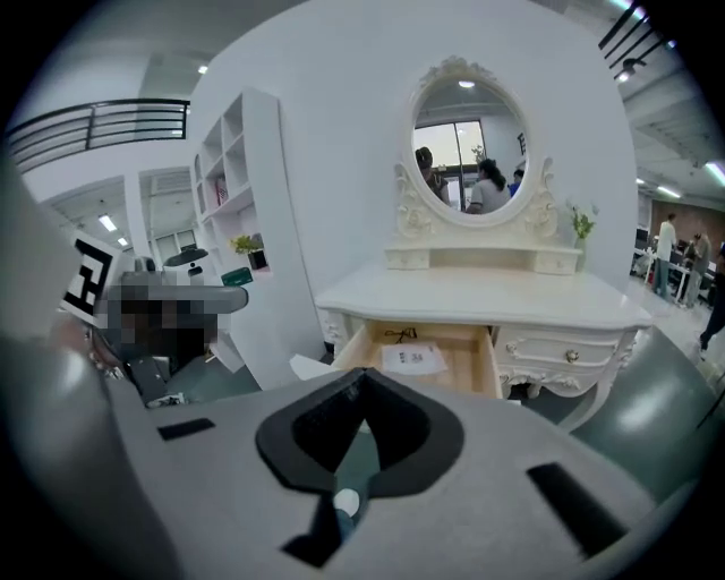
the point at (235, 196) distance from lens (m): 0.807
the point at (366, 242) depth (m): 0.847
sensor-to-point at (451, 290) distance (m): 0.428
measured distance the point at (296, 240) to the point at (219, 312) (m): 0.980
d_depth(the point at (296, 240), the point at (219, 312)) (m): 0.886
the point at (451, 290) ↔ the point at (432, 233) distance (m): 0.317
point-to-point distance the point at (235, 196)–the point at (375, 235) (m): 0.878
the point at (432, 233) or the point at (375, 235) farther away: point at (375, 235)
